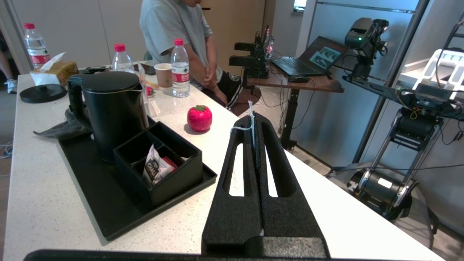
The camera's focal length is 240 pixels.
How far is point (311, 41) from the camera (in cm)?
155.8
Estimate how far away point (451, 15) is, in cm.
104.7
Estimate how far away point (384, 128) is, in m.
1.22
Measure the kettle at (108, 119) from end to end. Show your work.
True size: about 20.7 cm
Opposite edges: (104, 72), (112, 162)
Size in pixels = sqrt((112 - 104)^2 + (162 - 72)^2) = 90 px
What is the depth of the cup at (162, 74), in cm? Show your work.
True size: about 9.3 cm
Opposite edges: (162, 63), (163, 87)
Size in pixels = sqrt((163 - 162)^2 + (87 - 63)^2) = 24 px
Distance = focal length * true size / size in pixels = 240 * 9.3 / 24 = 93.0 cm
